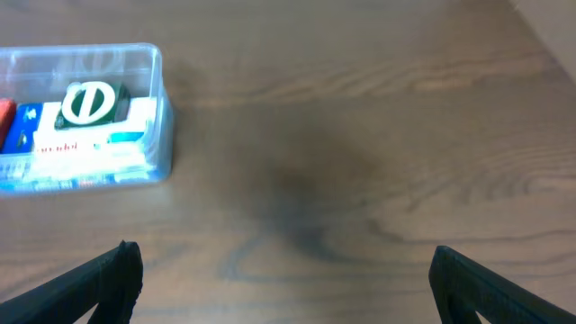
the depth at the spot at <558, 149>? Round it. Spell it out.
sixteen inches
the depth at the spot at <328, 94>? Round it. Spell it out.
seventeen inches
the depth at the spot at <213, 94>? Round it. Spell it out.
sixteen inches
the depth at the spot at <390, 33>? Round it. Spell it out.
nineteen inches
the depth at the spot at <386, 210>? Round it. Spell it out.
fourteen inches
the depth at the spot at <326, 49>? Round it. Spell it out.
eighteen inches
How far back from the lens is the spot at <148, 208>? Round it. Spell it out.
thirteen inches
